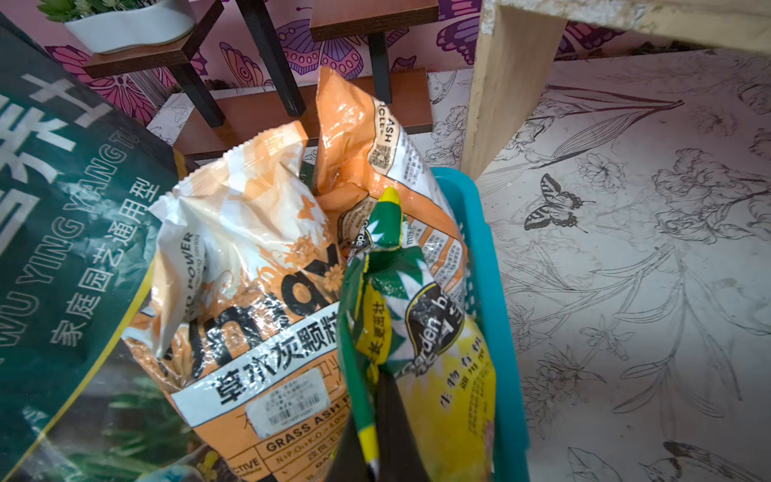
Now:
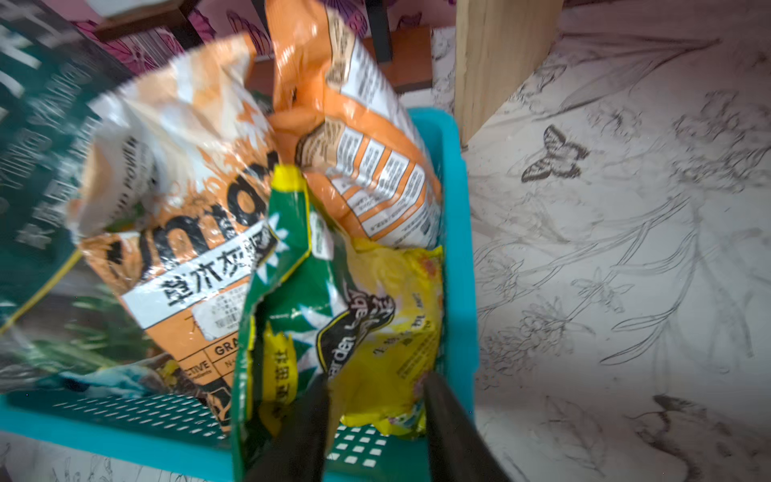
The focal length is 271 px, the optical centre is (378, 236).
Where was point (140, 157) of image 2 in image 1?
[195, 250]
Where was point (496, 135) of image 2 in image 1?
[497, 182]
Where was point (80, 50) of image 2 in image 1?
[112, 125]
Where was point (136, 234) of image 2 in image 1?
[185, 325]
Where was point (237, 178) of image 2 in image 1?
[296, 273]
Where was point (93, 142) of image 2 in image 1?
[159, 249]
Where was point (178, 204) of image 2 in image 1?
[231, 294]
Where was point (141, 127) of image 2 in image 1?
[196, 221]
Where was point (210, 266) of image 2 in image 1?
[263, 360]
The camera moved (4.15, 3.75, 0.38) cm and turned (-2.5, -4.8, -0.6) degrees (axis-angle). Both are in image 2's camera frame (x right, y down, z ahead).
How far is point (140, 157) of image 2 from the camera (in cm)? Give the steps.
Same point in image 1: (195, 250)
Lens distortion: small
Corrected for the turn = (195, 250) rotated by (2.5, 4.8, 0.6) degrees = (226, 236)
Shift in x = 226 − 140 = 86 px
Pixels from centre = 226 − 378 = -152 px
Depth = (focal length × move right − pixels from centre × move ahead) / shift = (271 × 4.15 − (-152) × 0.38) / 86 = (1124.65 − (-57.76)) / 86 = 1182.41 / 86 = 13.7 cm
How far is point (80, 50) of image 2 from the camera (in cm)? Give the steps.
Same point in image 1: (112, 125)
Lens distortion: small, but non-square pixels can throw off triangulation
Depth ≈ 16.7 cm
